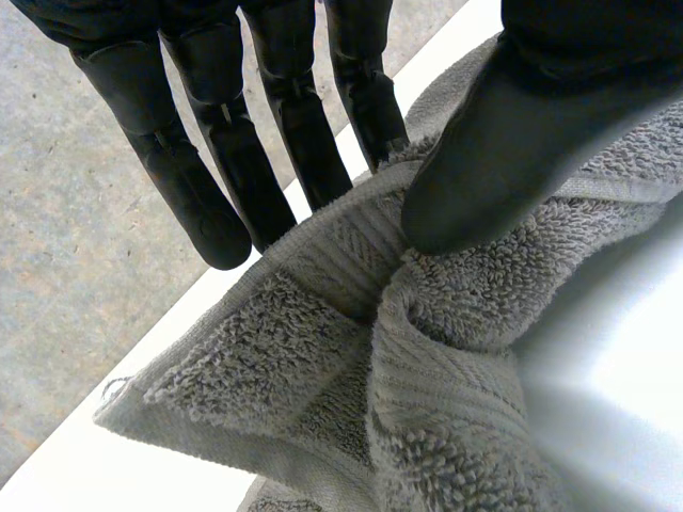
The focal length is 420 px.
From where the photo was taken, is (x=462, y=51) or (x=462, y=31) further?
(x=462, y=31)

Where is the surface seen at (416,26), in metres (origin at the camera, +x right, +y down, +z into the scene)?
(0.147, -0.463, 0.823)

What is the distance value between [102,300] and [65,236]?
3.94 inches

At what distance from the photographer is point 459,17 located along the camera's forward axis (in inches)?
31.76

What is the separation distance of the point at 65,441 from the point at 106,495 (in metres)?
0.231

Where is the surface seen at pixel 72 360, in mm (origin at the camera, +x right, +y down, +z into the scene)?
(-376, 140, 577)

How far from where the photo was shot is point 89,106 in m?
0.563

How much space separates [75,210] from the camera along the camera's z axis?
56.5 centimetres

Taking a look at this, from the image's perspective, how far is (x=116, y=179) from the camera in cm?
58.7

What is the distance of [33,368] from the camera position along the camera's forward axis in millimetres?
556

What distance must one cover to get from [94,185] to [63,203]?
0.148 feet

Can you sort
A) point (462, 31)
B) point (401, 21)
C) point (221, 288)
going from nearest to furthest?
point (221, 288) < point (462, 31) < point (401, 21)

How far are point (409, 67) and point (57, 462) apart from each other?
790mm

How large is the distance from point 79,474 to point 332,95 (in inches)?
25.55

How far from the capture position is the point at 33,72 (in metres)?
0.531

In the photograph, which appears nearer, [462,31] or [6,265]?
[6,265]

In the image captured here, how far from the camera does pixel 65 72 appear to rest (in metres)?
0.547

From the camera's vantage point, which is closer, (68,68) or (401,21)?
(68,68)

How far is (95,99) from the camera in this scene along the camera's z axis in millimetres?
566

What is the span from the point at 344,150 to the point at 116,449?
1.534 ft

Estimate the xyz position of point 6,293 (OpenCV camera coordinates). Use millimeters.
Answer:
(-433, 44, 535)

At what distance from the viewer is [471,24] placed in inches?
26.91

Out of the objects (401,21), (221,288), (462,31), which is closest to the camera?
(221,288)
